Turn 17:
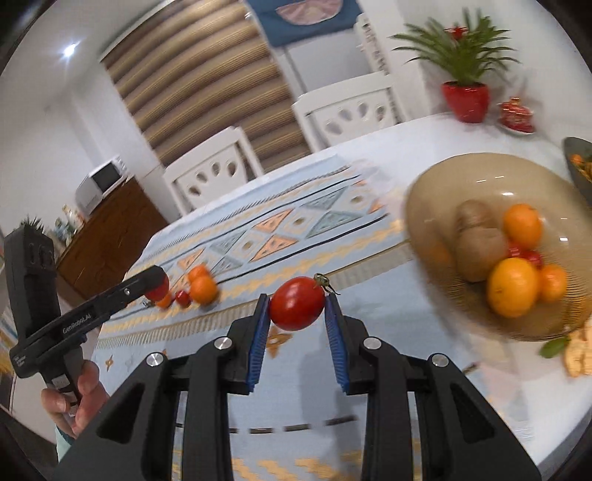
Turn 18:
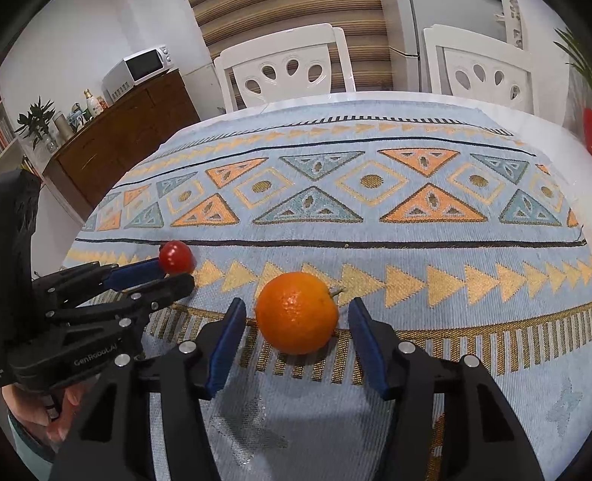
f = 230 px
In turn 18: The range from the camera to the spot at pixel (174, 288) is 13.9 cm.
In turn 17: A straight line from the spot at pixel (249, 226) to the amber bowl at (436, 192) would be 33.1 cm long.
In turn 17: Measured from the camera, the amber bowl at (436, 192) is 25.1 cm away.
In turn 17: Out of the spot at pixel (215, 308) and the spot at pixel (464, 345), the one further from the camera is the spot at pixel (215, 308).
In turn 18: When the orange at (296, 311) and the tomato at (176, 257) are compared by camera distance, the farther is the tomato.
